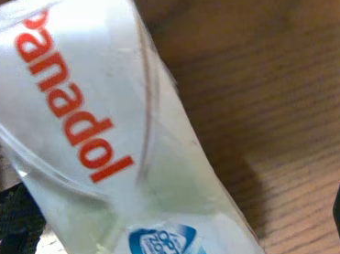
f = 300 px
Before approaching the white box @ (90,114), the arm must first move 2.5 centimeters left and 3.4 centimeters up.
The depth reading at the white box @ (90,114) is 7.7 centimeters.
